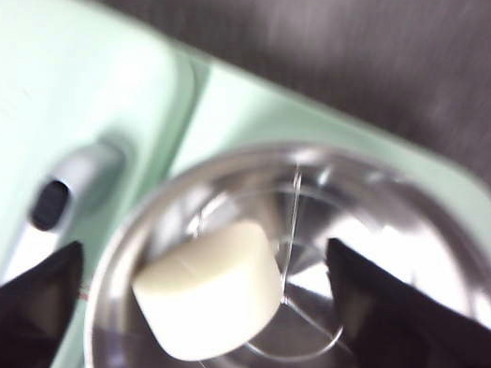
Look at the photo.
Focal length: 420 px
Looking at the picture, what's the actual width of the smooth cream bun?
2.3 inches

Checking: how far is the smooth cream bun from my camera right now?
6.2 inches

